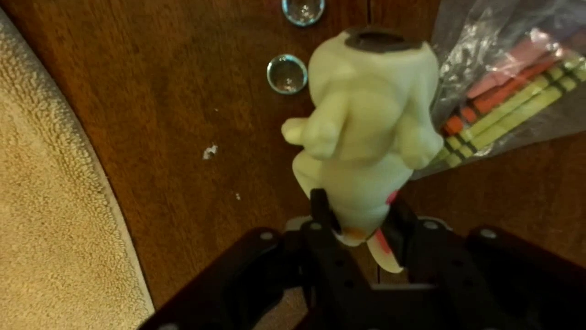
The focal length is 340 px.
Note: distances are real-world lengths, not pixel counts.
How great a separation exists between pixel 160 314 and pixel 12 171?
0.535 ft

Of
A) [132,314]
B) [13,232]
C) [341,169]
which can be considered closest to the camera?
[341,169]

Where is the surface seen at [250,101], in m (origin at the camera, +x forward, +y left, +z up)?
(0.171, 0.023, 0.033)

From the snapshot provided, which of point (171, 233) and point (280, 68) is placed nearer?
point (280, 68)

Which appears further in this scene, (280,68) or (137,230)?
(137,230)

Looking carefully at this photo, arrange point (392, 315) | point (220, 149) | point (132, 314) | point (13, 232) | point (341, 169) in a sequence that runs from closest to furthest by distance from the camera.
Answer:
1. point (392, 315)
2. point (341, 169)
3. point (220, 149)
4. point (13, 232)
5. point (132, 314)

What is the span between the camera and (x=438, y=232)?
0.409 feet

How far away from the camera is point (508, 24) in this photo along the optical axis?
0.146 metres

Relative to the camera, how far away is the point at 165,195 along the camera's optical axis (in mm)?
199

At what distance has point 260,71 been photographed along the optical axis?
0.164 meters

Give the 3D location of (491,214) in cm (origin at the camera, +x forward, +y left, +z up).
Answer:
(19.5, -11.4, -2.8)

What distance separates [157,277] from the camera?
228 mm

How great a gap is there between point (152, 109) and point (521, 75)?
180mm

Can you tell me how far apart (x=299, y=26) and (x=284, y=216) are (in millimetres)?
104

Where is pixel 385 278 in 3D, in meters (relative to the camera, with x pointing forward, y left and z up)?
(0.217, -0.058, -0.072)

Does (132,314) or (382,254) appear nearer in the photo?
(382,254)

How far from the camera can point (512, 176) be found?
0.184 meters

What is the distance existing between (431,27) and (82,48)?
166 mm

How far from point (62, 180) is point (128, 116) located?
0.053 m

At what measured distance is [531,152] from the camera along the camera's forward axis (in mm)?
177

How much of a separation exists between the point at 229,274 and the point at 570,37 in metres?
0.168

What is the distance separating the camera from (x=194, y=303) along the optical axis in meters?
0.088

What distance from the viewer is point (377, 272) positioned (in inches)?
8.46
